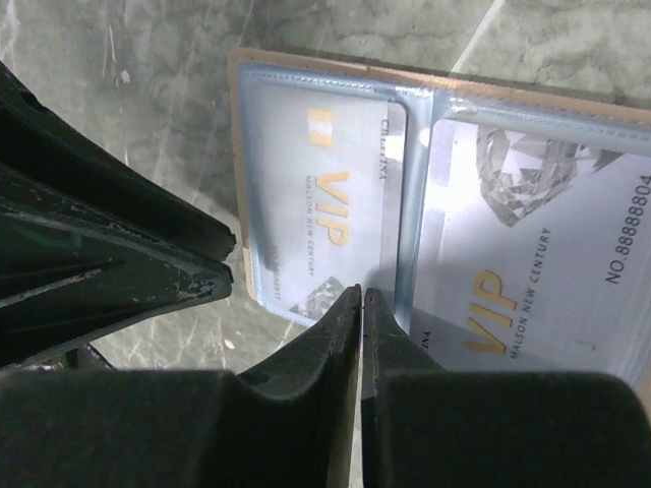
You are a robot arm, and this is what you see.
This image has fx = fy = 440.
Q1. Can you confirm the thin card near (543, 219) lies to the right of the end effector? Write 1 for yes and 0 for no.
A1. 1

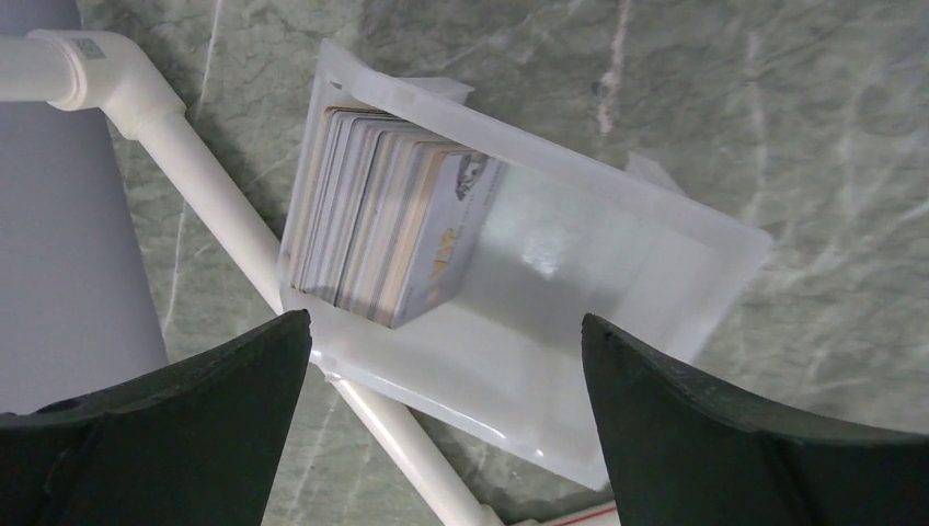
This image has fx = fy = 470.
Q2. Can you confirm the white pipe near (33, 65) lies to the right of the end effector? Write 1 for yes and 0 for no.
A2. 0

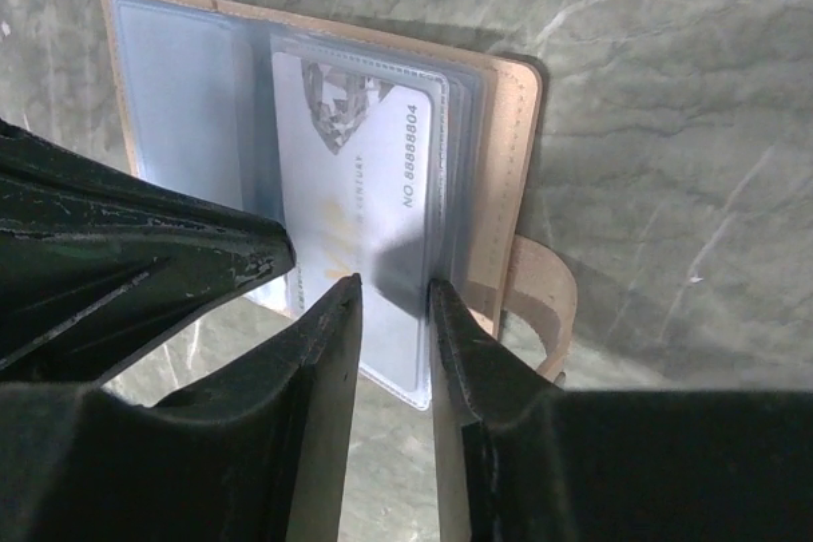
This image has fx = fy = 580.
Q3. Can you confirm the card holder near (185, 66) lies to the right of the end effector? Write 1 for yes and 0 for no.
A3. 0

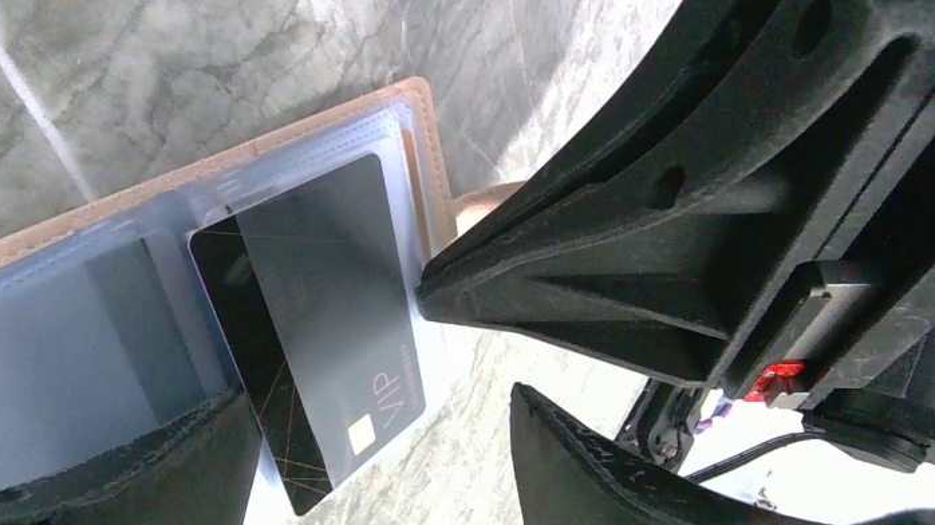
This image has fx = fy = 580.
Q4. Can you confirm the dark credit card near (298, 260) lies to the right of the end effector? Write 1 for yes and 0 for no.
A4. 0

